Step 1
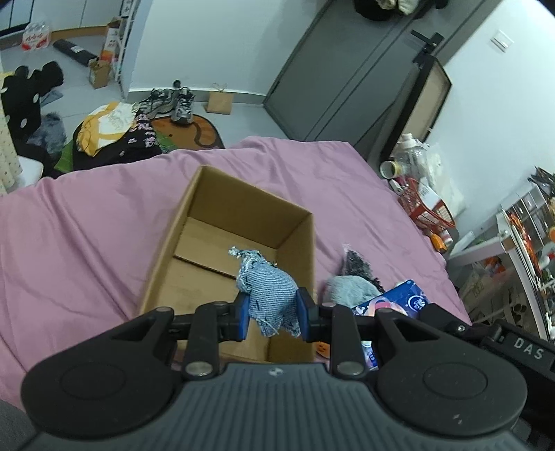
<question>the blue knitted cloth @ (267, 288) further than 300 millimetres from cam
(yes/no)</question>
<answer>No</answer>
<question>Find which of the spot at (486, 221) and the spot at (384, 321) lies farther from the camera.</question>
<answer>It would be the spot at (486, 221).</answer>
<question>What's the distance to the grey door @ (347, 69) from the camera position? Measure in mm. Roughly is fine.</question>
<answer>1078 millimetres or so.</answer>
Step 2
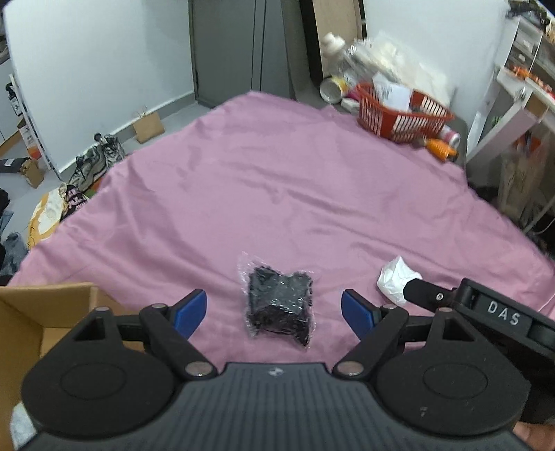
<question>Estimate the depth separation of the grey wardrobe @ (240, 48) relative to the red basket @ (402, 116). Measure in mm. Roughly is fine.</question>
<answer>Close to 577 millimetres.</answer>
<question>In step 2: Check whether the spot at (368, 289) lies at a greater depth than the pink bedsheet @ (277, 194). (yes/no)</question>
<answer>No</answer>
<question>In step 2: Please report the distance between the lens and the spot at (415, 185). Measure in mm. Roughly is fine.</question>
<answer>Depth: 330 millimetres.</answer>
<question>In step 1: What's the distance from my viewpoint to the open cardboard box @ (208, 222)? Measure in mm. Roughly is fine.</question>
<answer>I'd say 333 millimetres.</answer>
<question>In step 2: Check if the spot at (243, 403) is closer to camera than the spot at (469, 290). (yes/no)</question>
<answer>Yes</answer>
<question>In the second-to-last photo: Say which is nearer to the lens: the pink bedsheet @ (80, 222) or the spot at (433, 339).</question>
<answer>The spot at (433, 339), by the look of it.</answer>
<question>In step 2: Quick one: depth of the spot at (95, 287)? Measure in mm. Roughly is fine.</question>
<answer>Maybe 145 millimetres.</answer>
